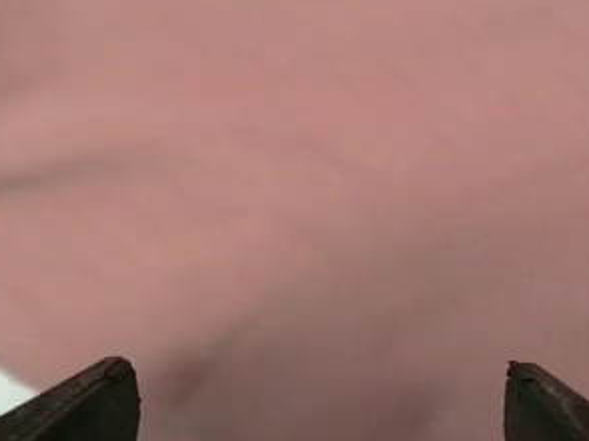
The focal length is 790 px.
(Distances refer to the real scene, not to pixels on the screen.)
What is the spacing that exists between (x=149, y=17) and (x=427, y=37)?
72mm

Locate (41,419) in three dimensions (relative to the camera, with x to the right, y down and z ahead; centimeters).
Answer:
(-3.5, 2.8, 11.0)

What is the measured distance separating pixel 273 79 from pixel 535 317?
0.095m

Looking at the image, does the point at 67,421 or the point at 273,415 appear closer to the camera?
the point at 67,421

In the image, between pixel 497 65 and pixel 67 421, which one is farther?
pixel 497 65

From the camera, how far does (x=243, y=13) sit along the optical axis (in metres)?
0.208

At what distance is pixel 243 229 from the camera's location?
211 millimetres

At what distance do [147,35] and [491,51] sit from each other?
89mm

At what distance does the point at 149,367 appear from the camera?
0.215 m

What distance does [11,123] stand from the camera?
8.28 inches

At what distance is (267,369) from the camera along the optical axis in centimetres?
21.3

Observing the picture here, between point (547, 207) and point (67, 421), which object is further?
point (547, 207)

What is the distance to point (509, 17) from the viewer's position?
20.6 centimetres

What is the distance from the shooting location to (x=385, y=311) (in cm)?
21.1

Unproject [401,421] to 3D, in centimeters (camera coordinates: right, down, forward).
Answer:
(3.0, 5.6, 21.3)

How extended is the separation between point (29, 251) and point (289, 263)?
0.069 meters

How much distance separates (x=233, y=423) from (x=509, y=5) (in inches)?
5.28

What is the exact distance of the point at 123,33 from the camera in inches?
8.22

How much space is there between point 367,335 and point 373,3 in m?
0.087

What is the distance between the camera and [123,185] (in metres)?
0.211

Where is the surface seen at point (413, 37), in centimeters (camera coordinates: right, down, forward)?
(3.1, -4.7, 20.7)
